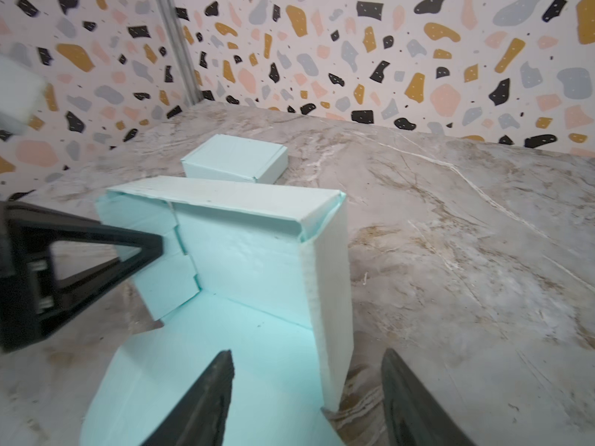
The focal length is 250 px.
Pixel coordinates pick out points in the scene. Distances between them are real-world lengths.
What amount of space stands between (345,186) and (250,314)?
27.8 cm

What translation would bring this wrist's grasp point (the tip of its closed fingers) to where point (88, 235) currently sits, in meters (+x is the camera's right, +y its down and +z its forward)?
(-0.127, -0.043, 0.059)

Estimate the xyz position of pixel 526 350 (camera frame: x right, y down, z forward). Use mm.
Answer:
(214, 112, 226)

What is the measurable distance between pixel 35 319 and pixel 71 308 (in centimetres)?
1.8

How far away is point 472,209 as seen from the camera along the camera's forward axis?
359 millimetres

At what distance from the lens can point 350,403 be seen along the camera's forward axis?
213 mm

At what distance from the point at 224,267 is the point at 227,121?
0.537 m

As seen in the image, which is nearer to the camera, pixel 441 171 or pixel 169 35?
pixel 441 171

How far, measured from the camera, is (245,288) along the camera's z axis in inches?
7.87

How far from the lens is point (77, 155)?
23.29 inches

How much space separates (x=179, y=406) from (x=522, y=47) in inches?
24.58

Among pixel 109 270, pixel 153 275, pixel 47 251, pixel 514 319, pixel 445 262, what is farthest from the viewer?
pixel 445 262

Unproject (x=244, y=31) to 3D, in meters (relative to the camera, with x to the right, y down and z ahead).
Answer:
(-0.127, -0.441, 0.614)

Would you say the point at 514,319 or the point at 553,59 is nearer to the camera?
the point at 514,319

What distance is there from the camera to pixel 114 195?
0.551 feet

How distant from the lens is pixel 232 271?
198 mm

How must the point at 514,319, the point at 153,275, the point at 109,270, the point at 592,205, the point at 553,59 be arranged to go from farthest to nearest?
the point at 553,59 > the point at 592,205 > the point at 514,319 > the point at 153,275 > the point at 109,270

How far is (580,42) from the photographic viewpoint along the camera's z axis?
37.2cm

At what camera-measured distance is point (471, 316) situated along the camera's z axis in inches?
9.95

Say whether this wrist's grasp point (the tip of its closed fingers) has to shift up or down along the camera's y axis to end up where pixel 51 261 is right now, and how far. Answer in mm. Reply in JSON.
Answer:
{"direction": "up", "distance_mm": 30}

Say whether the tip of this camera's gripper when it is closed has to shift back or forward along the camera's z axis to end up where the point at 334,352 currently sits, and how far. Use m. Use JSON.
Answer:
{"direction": "forward", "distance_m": 0.032}

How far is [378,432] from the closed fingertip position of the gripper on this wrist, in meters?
0.161

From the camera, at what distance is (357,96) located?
1.911ft

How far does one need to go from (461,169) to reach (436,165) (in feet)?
0.133

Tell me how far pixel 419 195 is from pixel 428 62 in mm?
277

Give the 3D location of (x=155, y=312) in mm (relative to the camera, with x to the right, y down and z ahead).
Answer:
(-115, 68, 209)

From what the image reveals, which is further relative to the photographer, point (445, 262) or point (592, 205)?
point (592, 205)
